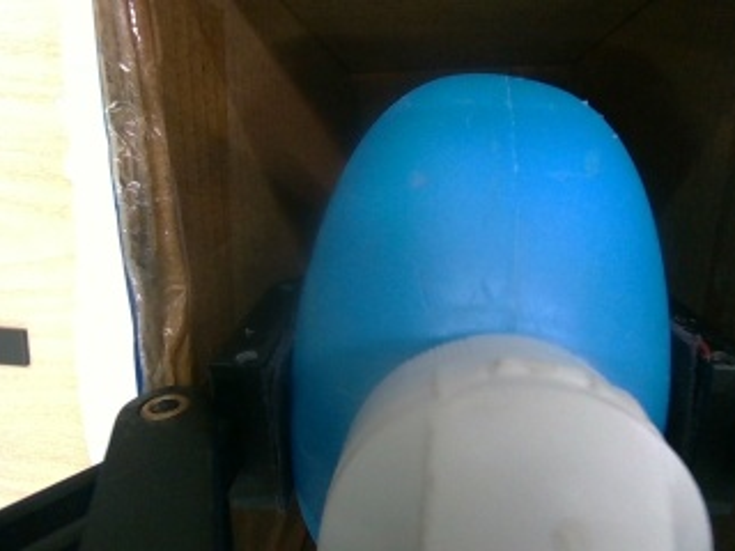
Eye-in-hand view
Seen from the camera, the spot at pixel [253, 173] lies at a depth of 8.7 cm.
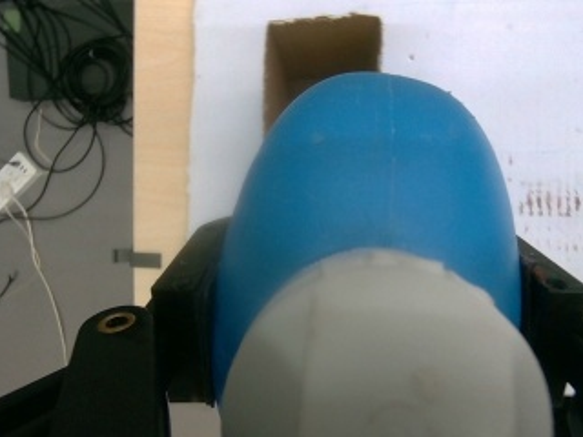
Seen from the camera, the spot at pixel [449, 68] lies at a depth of 47.3 cm.
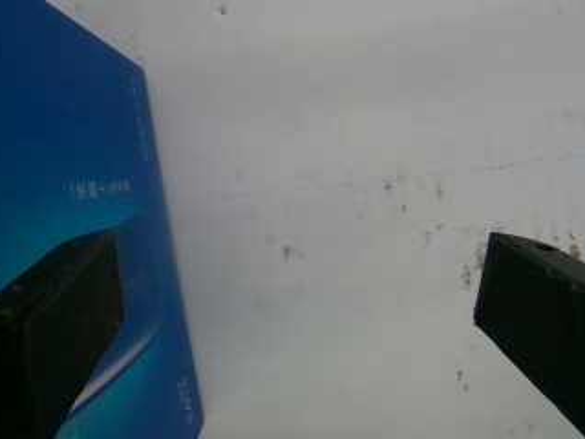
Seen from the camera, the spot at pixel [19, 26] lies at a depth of 12.4 cm.
